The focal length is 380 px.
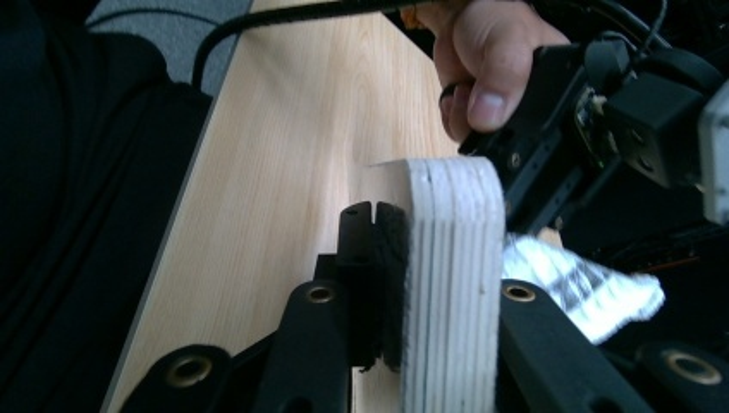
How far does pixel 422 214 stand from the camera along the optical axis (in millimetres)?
57

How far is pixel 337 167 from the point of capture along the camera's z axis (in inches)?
12.33

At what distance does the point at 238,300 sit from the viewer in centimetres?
21.2

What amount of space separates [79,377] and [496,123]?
0.823 feet

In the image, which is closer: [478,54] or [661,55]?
[661,55]

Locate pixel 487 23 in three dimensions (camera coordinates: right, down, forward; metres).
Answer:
(0.064, -0.095, 0.194)

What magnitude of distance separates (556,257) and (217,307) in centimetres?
17.2

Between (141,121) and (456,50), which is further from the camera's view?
(141,121)

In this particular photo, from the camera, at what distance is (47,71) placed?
216 millimetres

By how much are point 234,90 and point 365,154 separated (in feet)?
0.420

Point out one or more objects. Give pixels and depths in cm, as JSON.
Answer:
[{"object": "book", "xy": [451, 284], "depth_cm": 5.8}, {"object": "cloth", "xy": [583, 288], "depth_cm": 16.0}]

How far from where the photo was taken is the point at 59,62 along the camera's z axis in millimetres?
235

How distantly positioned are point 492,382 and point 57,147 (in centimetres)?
24.5

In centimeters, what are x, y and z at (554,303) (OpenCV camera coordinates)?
(3.6, 1.8, 6.9)

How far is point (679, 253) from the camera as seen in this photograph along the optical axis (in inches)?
64.88

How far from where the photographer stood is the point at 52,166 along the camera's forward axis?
195mm

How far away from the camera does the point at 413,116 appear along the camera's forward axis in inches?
17.22
